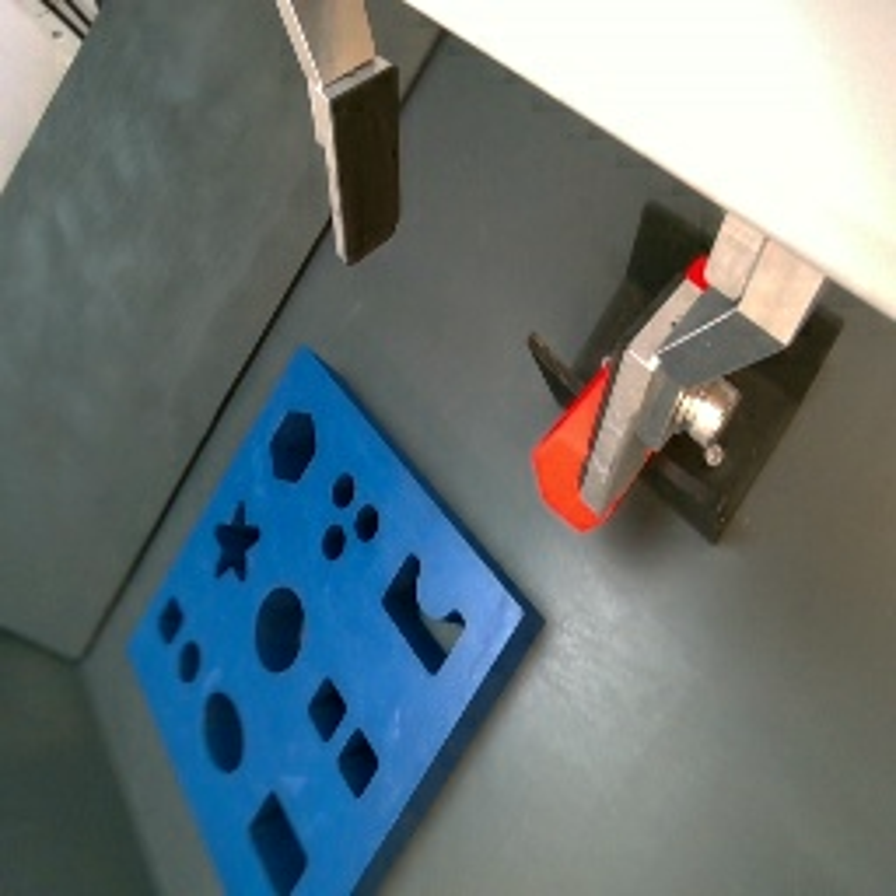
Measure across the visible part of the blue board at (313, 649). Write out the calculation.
True span: about 24.3 cm
Edges: (177, 562), (464, 745)
Span in pixels = sqrt((464 - 177)^2 + (745 - 562)^2) = 340 px
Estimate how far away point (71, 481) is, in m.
0.480
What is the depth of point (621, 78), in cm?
7.3
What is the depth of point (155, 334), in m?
0.475
